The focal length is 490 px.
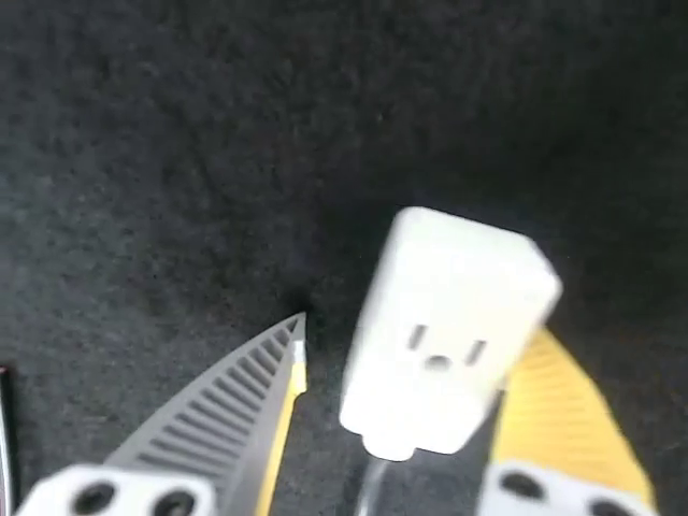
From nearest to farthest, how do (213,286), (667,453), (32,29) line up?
1. (32,29)
2. (213,286)
3. (667,453)

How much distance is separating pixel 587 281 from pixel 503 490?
56mm

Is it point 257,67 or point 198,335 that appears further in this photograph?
point 198,335

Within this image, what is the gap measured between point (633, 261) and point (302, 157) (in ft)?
0.25

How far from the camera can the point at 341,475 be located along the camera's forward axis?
136 millimetres

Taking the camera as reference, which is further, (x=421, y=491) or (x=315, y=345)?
(x=421, y=491)

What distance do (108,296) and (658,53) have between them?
0.12m

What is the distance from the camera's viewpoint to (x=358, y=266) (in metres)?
0.11

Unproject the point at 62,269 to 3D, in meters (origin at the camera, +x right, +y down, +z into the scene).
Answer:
(-0.060, 0.004, 0.109)

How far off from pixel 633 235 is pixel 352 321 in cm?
6.3

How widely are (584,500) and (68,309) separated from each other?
4.27 inches

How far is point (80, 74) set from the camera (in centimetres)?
9.2

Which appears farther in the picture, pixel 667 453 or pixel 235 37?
pixel 667 453

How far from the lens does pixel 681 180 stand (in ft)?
0.33

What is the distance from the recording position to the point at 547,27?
0.286 ft

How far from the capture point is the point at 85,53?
0.295 feet

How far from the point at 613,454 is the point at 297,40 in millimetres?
88

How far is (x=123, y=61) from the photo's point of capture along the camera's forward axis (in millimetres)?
90

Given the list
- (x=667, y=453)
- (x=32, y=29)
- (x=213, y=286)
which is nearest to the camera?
(x=32, y=29)

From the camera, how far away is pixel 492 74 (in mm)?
91

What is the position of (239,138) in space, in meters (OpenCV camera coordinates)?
(-0.018, -0.022, 0.096)

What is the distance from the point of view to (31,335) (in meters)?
0.12

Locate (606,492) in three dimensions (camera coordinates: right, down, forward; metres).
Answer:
(0.039, 0.034, 0.069)
